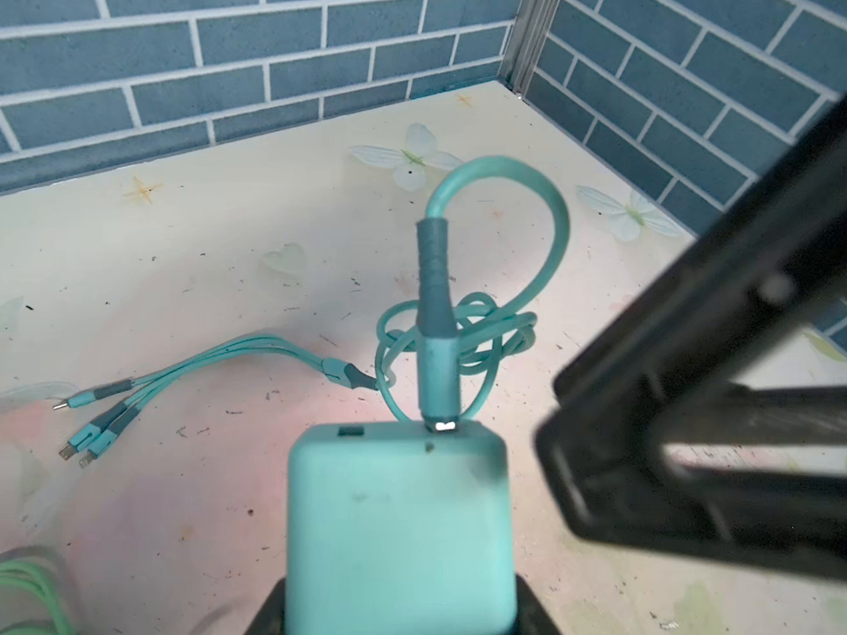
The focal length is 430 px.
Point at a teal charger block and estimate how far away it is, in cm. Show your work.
Position in the image: (398, 588)
Edge pixels: (288, 556), (512, 556)
Apparent size = 512 - 288 = 224 px
True size ~ 3.9 cm
Depth = focal length * true size / apparent size = 430 * 3.9 / 224 = 7.5 cm
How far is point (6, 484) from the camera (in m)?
0.232
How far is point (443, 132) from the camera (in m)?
0.489
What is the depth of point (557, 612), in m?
0.243
